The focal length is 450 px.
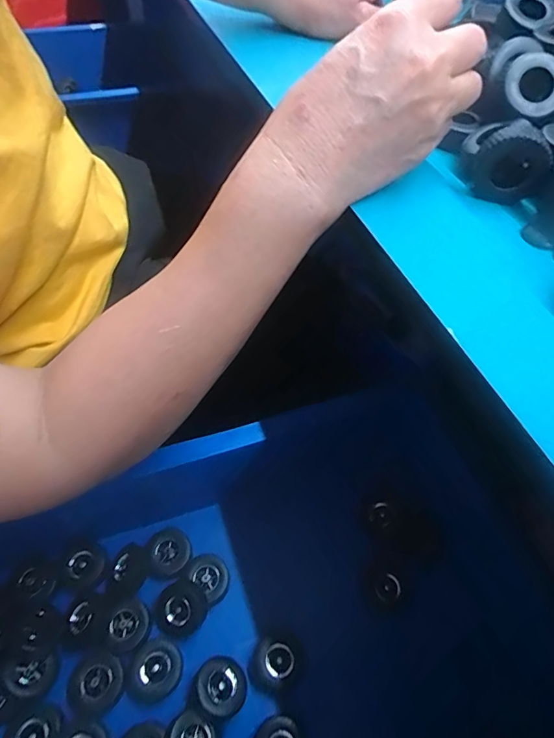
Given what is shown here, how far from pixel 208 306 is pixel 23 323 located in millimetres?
185

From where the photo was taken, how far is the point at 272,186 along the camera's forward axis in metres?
0.219

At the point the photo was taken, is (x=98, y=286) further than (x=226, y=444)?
Yes

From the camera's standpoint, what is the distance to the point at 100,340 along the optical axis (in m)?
0.237

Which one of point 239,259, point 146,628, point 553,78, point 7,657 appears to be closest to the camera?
point 239,259

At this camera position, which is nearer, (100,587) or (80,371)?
(80,371)

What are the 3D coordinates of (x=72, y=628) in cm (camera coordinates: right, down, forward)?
(-16.4, 20.7, 35.6)

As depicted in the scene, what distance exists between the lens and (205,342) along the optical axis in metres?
0.239

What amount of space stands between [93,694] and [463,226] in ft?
1.396

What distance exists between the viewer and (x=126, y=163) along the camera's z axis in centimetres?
57.1

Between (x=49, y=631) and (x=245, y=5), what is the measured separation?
0.547 meters

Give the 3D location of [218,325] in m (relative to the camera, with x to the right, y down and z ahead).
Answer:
(-0.031, -0.023, 0.238)

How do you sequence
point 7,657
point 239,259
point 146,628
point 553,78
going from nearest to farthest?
point 239,259 → point 553,78 → point 7,657 → point 146,628

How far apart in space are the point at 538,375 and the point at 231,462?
1.059ft

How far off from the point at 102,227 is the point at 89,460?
0.748 ft

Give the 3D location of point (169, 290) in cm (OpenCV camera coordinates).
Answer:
(-5.6, -4.1, 23.3)

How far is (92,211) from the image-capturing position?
0.376 metres

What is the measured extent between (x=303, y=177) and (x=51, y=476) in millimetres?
200

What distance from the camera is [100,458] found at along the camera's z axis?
24.3 centimetres

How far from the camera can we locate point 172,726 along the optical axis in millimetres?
338

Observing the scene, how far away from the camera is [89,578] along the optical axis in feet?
1.233

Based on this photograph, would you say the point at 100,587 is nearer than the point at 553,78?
No

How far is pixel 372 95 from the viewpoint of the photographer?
212mm
